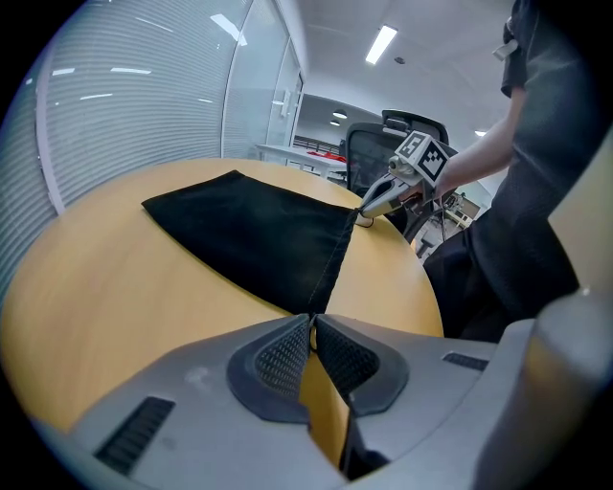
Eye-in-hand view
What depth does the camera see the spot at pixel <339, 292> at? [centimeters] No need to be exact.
approximately 15cm
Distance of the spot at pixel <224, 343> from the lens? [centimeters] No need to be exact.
approximately 6cm
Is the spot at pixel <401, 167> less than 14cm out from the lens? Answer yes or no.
no
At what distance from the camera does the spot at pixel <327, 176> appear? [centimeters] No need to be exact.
approximately 119cm
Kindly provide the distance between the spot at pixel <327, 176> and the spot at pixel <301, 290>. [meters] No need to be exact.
approximately 1.24m
